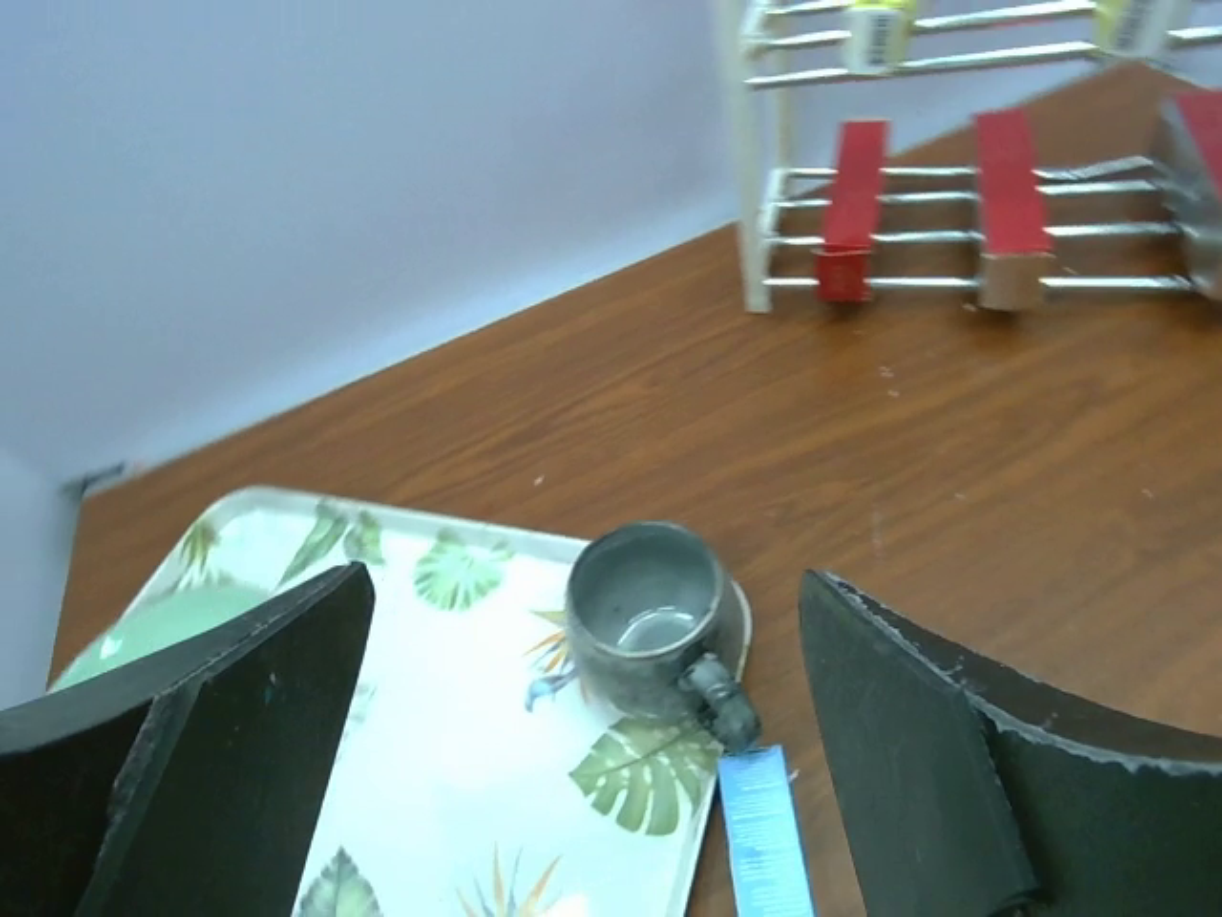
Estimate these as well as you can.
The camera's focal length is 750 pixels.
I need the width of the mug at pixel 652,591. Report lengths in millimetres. Around 89 mm.
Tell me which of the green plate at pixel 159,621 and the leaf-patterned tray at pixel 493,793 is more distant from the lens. The green plate.
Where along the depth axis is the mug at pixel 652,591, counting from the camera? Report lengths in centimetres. Around 44.2 cm.
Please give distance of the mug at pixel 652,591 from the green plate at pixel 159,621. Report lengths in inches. Around 14.1 in.
